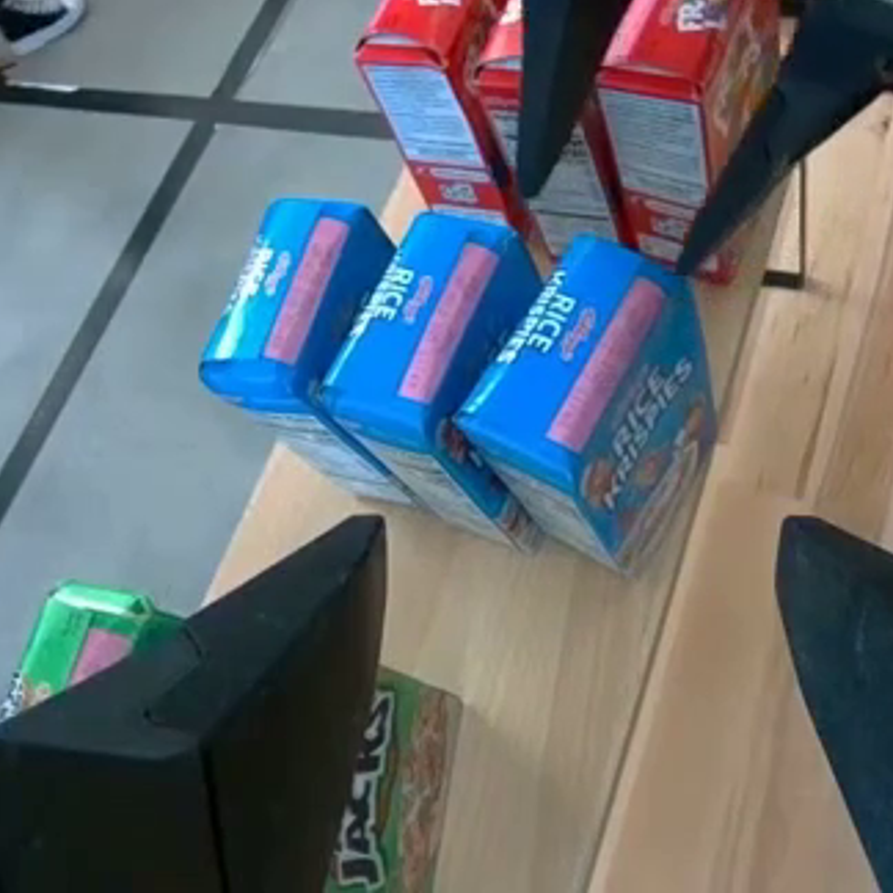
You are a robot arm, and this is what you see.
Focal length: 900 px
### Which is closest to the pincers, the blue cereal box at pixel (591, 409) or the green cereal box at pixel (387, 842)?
The blue cereal box.

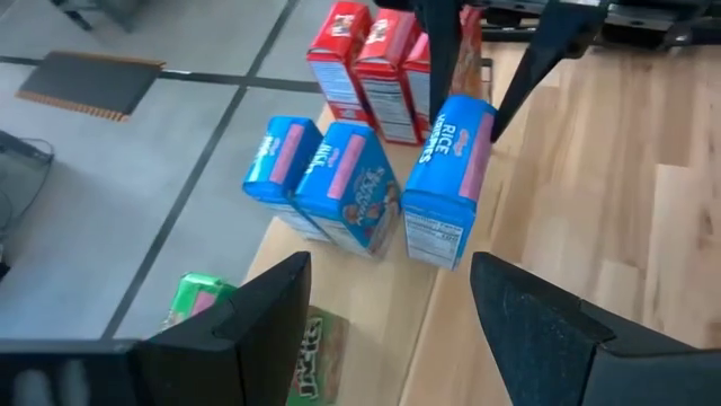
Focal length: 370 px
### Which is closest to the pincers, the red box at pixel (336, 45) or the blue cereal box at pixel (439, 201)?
The blue cereal box.

